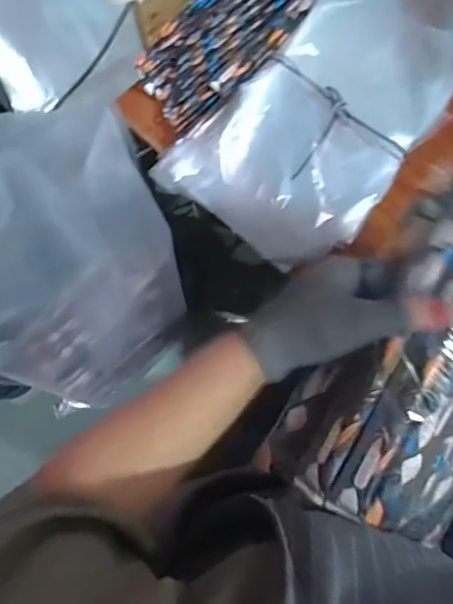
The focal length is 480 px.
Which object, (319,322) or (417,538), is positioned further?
(417,538)

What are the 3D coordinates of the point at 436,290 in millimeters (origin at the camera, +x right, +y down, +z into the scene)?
(135, -9, 316)

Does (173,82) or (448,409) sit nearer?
(448,409)

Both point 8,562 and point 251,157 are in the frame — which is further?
point 251,157

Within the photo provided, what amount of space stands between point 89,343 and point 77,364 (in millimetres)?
40

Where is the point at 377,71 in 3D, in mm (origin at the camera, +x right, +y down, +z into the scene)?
(180, -276, 548)

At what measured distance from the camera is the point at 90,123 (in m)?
0.769

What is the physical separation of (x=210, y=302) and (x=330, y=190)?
0.530m

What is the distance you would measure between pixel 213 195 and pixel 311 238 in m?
0.117

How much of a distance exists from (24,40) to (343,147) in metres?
0.634

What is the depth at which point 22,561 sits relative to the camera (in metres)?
0.249

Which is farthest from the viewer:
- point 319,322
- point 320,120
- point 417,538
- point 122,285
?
point 122,285

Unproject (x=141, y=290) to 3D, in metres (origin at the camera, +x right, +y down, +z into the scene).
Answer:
(-0.132, -0.020, 0.741)

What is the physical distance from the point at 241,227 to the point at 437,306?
0.257 m

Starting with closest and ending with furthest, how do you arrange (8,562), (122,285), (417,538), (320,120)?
1. (8,562)
2. (417,538)
3. (320,120)
4. (122,285)

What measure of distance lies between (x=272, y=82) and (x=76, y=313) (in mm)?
443

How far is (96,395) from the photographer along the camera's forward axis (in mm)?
830

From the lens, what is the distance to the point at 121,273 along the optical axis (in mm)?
716

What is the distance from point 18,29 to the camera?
794 millimetres

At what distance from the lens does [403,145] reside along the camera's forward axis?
20.99 inches

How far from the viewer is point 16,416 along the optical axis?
4.253 feet

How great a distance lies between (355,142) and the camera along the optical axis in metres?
0.513

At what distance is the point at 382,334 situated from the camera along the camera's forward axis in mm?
320
